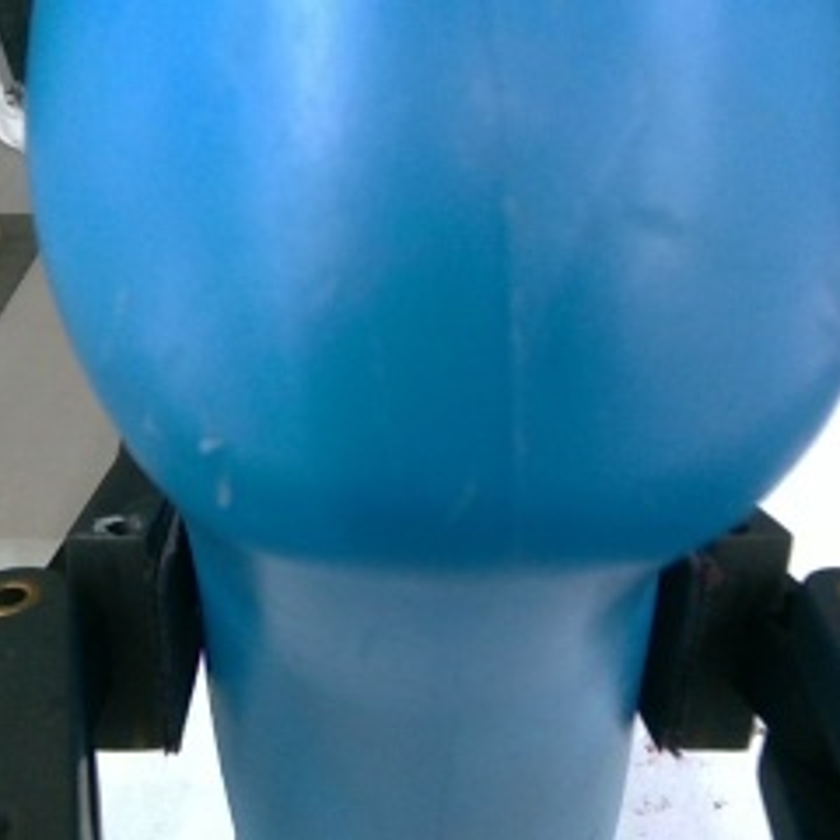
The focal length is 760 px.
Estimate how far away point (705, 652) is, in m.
0.07
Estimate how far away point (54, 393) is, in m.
1.38
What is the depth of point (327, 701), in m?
0.07
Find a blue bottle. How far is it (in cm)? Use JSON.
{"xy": [463, 239], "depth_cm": 4.2}
